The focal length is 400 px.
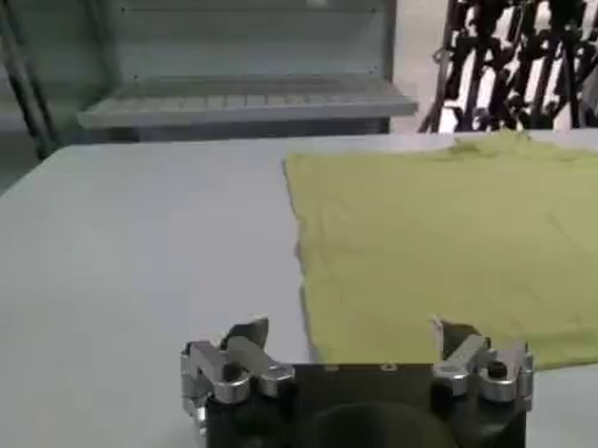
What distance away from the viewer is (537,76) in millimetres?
1290

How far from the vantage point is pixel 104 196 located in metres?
0.51

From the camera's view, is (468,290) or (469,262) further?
(469,262)

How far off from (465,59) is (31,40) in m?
1.18

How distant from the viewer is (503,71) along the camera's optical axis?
110.5 cm

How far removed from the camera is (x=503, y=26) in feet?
3.89

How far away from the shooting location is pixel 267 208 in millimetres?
471

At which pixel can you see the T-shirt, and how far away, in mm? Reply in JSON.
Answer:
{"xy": [485, 244], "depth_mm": 395}

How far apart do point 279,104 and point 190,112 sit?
0.783 ft

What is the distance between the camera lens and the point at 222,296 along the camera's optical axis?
13.38 inches

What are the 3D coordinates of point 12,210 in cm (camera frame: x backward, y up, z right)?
(-48.4, 1.6, -32.8)

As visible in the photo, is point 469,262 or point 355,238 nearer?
point 469,262

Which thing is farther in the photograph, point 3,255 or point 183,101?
point 183,101

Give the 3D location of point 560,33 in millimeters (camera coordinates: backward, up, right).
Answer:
(-1215, 605, 830)

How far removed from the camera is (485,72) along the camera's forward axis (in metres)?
1.23

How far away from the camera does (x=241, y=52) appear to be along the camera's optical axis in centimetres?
134.8

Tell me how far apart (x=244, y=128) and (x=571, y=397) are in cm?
130.7
